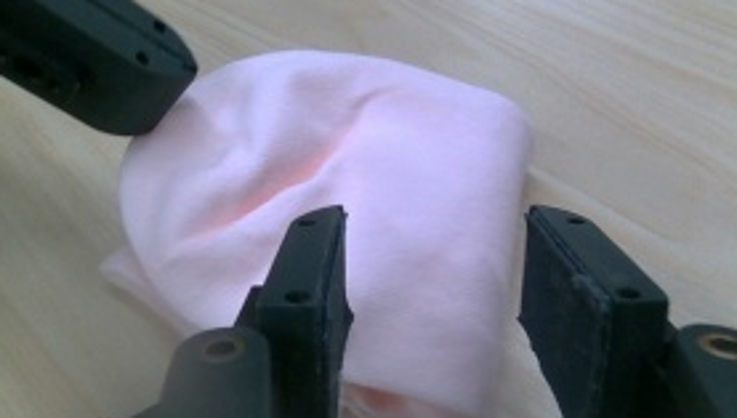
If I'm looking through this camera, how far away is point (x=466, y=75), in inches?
7.4 in
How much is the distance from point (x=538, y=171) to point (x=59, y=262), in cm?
13.8 cm
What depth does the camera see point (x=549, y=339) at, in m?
0.084 m
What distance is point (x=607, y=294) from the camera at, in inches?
2.7 in
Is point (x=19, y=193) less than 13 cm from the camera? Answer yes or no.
no
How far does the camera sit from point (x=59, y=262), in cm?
16.6 cm
